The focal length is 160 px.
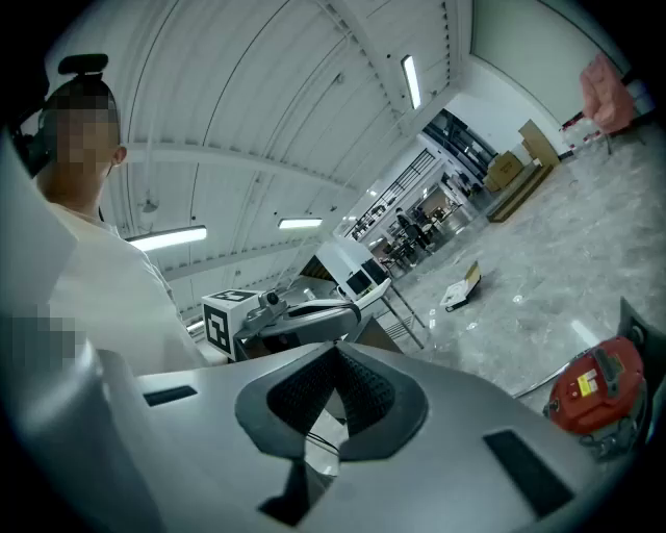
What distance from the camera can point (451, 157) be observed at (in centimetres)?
522.7

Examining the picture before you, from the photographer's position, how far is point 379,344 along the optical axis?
1.009 meters

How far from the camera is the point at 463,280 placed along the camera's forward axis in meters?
1.685

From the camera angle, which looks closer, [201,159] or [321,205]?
[201,159]

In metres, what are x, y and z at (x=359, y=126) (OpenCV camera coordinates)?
(0.409, -2.298, 2.091)

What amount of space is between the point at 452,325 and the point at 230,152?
2911mm

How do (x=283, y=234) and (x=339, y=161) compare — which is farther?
(x=283, y=234)

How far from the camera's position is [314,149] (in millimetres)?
2030

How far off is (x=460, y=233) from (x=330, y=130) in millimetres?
3258

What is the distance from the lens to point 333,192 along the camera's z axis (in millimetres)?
3325

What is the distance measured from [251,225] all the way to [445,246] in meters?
4.003

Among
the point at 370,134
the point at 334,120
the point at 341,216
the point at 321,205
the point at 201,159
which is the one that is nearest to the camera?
the point at 201,159

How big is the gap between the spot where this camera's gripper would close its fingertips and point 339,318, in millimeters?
64

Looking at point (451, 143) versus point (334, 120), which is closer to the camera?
point (334, 120)

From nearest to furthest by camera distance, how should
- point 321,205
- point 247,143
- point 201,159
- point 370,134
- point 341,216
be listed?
point 201,159 → point 247,143 → point 370,134 → point 321,205 → point 341,216

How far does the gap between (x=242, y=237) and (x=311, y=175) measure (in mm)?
1612

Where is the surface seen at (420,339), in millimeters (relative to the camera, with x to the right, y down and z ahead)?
(986, 847, 1582)

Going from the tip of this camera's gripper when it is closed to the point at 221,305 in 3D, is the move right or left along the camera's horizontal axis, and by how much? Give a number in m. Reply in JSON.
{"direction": "left", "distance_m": 0.120}

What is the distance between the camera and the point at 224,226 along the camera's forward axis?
2081 millimetres

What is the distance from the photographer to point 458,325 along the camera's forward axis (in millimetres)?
1275

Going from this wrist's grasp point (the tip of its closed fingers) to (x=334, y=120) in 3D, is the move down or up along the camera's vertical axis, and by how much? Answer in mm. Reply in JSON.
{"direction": "up", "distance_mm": 2096}

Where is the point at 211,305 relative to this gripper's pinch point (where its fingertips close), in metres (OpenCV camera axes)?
(-0.139, -0.006, 0.051)

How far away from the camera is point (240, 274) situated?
135.71 inches

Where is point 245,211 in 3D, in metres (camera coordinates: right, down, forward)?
(-1.372, -0.828, 2.166)

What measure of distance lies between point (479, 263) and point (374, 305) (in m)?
1.761

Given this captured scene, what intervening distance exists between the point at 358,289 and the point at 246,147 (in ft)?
11.801

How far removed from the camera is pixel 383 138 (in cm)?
265.2
